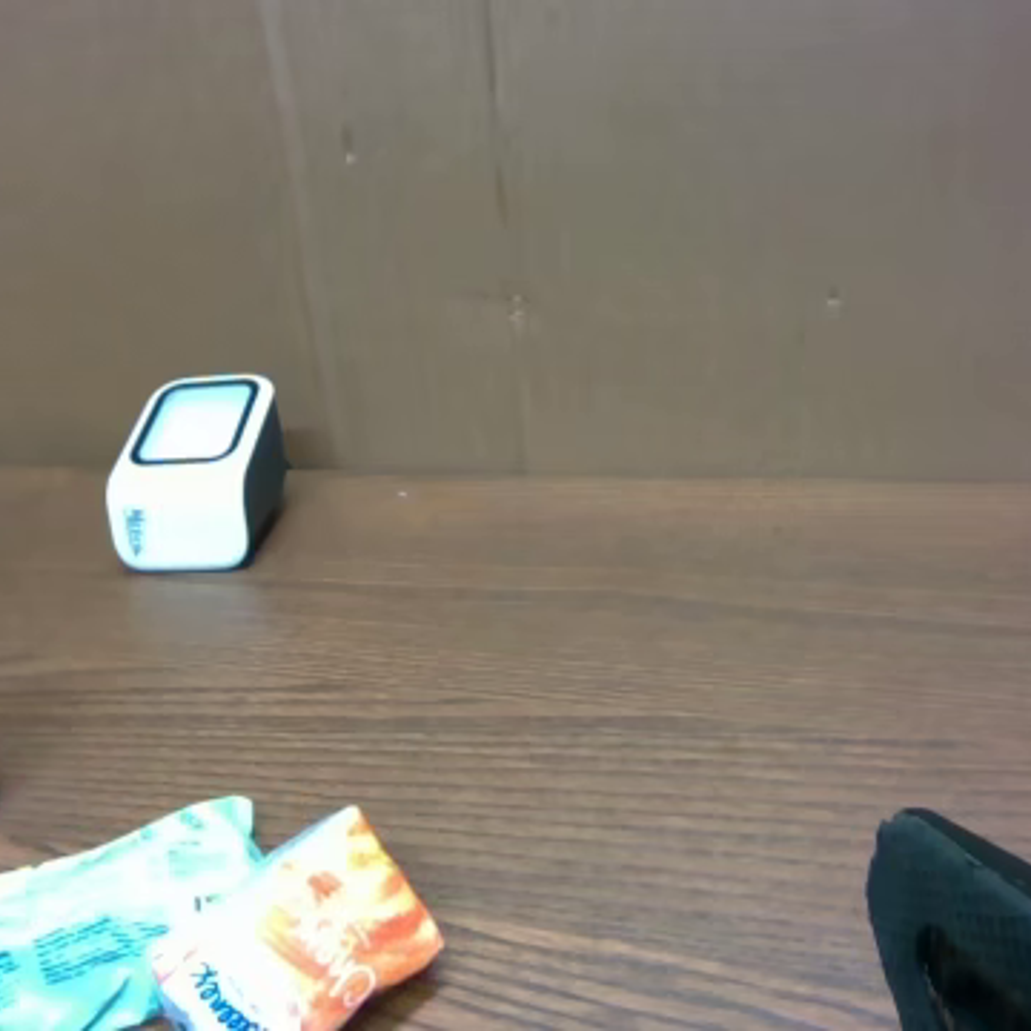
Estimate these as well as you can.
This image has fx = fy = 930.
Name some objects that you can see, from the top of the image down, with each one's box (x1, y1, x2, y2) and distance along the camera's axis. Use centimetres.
- white cube device: [106, 375, 286, 573]; 55.8 cm
- orange snack packet: [149, 808, 444, 1031]; 27.7 cm

